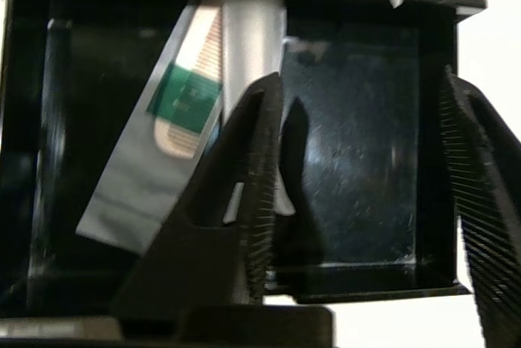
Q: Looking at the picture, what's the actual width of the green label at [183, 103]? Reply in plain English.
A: Something like 2.8 centimetres.
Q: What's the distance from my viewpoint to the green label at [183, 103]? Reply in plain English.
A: Its depth is about 22.7 centimetres.
